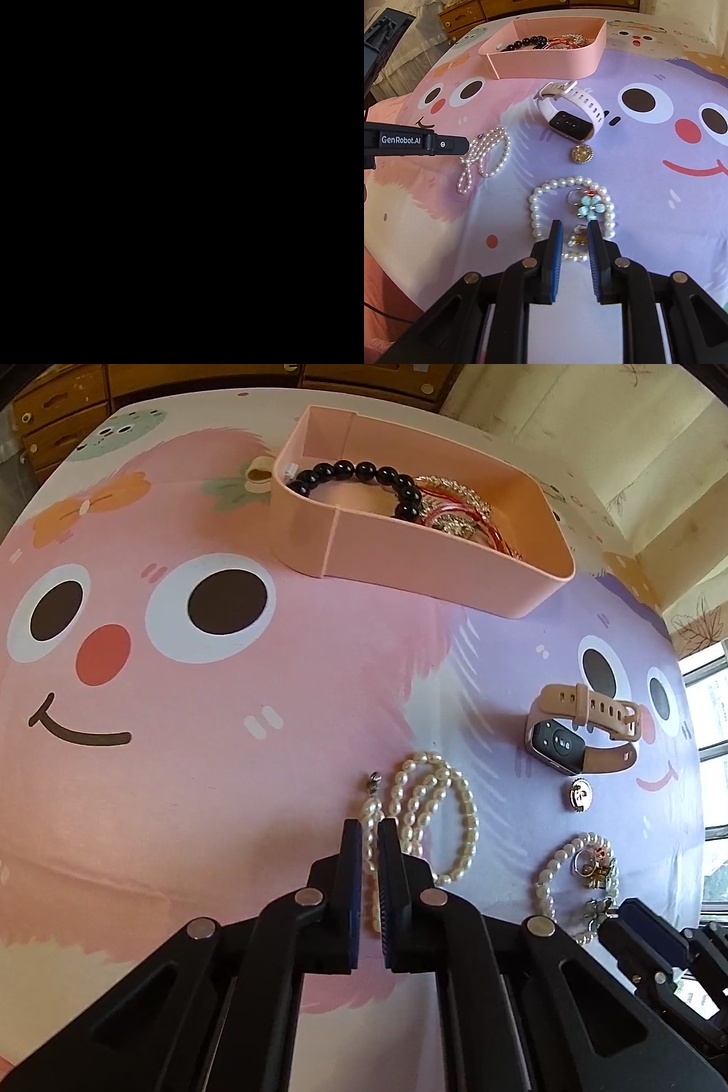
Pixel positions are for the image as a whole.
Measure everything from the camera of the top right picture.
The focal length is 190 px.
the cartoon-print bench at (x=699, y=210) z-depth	14.6 cm
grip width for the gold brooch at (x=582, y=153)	2.2 cm
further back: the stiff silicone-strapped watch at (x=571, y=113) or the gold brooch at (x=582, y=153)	the stiff silicone-strapped watch
